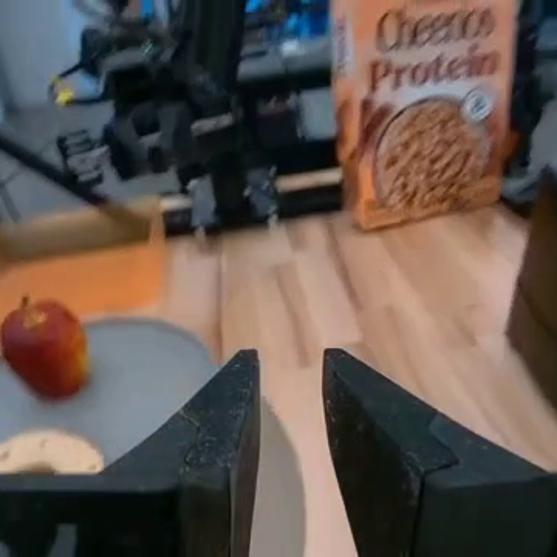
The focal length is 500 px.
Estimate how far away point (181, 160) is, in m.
0.491
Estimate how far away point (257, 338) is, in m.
0.501
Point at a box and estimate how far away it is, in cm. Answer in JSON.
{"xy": [423, 71], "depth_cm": 58.1}
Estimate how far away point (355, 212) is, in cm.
66.0
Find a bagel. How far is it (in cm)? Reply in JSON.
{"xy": [47, 451], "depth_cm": 37.9}
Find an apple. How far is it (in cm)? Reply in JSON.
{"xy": [41, 334], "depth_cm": 41.5}
